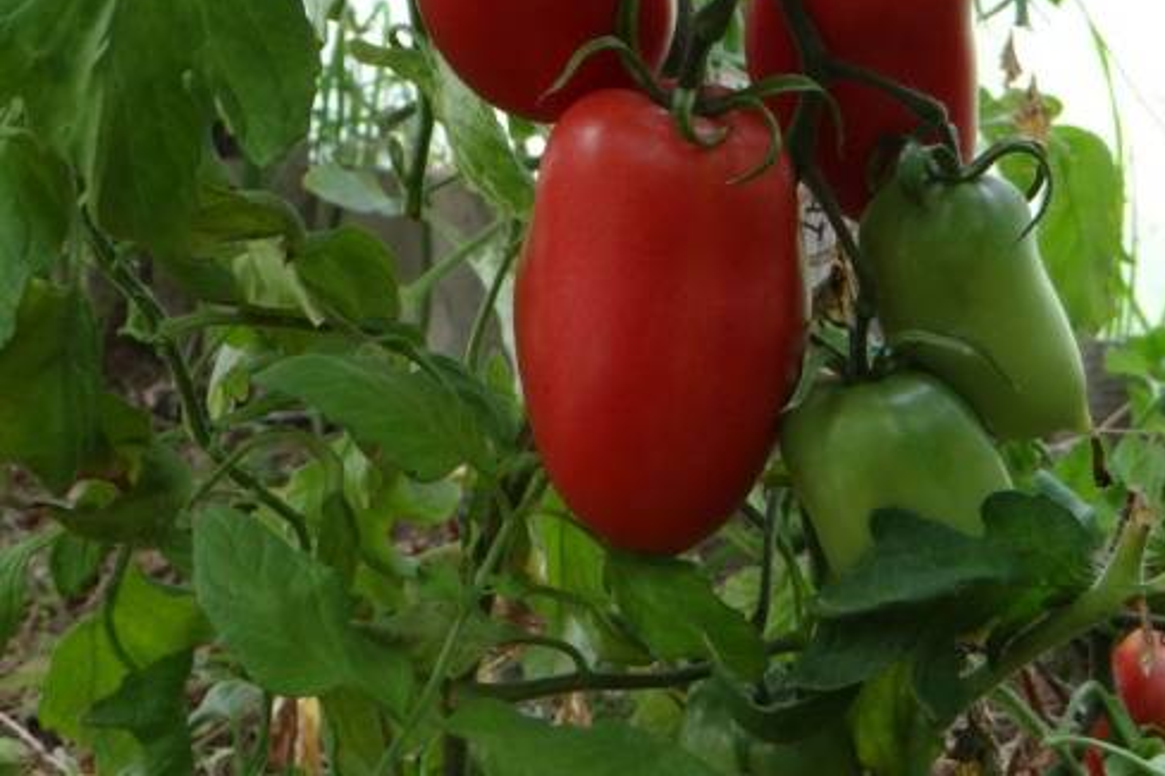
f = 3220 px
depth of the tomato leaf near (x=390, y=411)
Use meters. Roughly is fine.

0.69 m

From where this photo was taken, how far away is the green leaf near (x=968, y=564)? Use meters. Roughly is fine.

0.65 m

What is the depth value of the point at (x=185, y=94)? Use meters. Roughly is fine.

0.65 m

